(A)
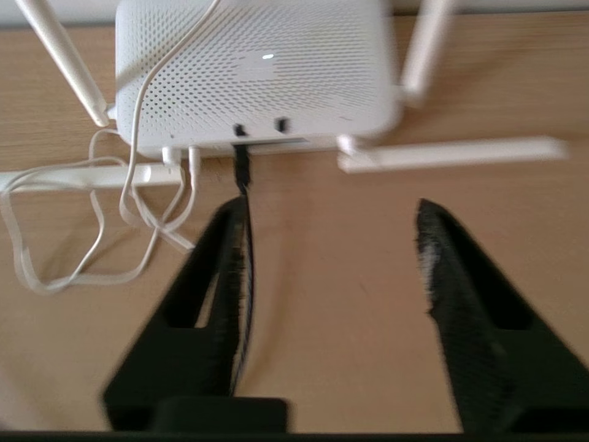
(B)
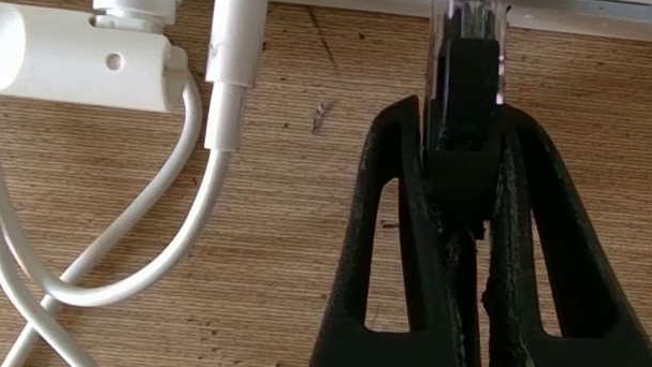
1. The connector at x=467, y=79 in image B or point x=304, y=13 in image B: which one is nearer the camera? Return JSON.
{"estimate": "connector at x=467, y=79 in image B"}
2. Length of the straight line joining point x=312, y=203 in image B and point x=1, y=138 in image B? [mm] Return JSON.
{"estimate_mm": 69}
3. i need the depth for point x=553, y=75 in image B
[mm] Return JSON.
{"estimate_mm": 154}
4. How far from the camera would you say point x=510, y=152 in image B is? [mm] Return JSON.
{"estimate_mm": 114}
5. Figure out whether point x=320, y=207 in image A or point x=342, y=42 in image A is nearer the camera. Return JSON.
{"estimate": "point x=342, y=42 in image A"}
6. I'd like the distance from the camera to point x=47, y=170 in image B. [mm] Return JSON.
{"estimate_mm": 160}
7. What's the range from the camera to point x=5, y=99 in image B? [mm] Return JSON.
{"estimate_mm": 160}
